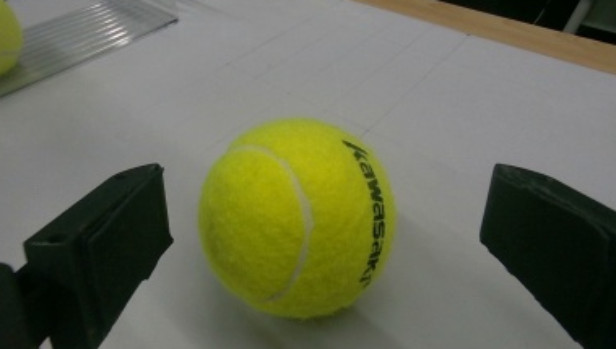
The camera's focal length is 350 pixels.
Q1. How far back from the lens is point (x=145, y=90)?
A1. Approximately 230 millimetres

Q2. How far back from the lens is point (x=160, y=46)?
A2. Approximately 270 millimetres

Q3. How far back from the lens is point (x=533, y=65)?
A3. Approximately 252 millimetres

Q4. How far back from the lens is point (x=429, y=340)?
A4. Approximately 128 millimetres

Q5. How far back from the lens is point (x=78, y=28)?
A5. Approximately 288 millimetres

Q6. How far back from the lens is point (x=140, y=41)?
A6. Approximately 275 millimetres

